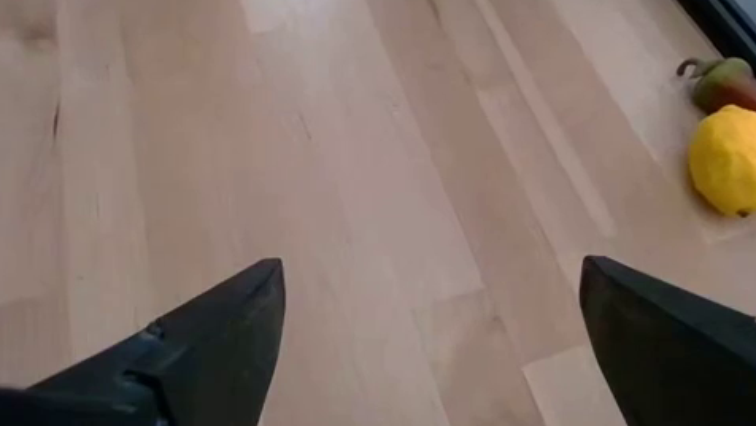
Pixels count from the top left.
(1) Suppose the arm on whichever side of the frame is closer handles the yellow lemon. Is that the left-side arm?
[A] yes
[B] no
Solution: B
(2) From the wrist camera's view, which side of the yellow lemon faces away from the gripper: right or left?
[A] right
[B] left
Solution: A
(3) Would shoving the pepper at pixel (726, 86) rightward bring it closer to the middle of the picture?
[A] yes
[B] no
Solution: B
